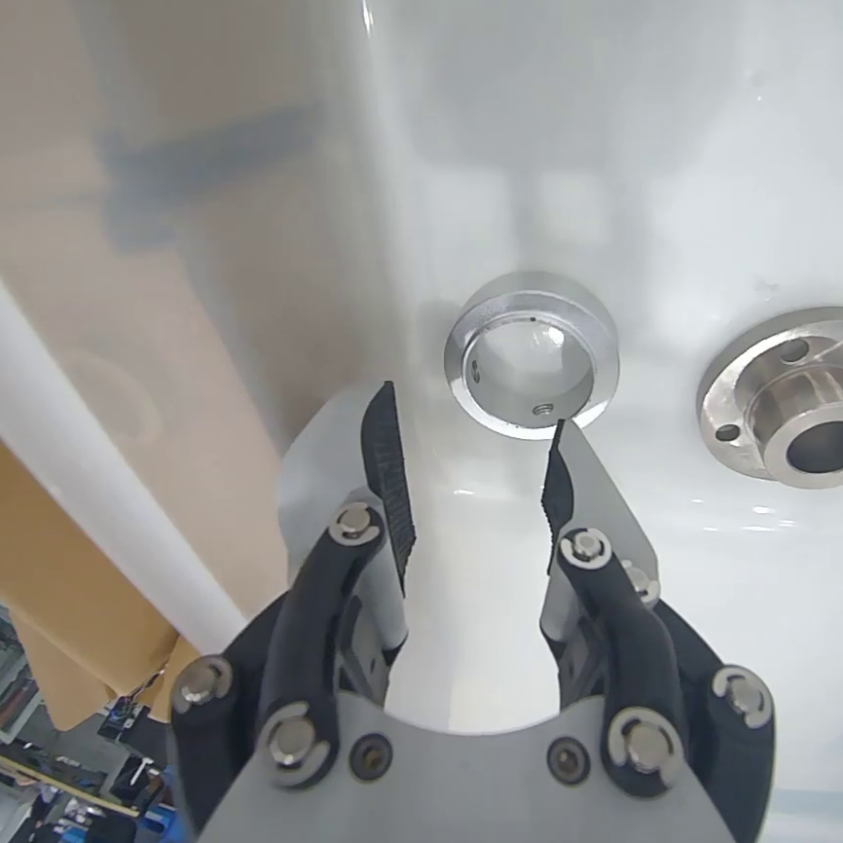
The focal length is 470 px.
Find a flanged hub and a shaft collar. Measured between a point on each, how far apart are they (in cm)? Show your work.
Flanged hub: pixel (739, 400), depth: about 12.9 cm
Shaft collar: pixel (542, 296), depth: about 12.4 cm
Gap in the image plane: about 6.2 cm
Depth gap = 12.9 - 12.4 = 0.5 cm
Total distance = sqrt(gap in the image plane^2 + depth gap^2) = sqrt(6.2^2 + 0.5^2) = 6.2 cm
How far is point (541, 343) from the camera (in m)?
0.136
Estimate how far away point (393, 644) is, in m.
0.090
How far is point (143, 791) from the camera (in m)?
3.418
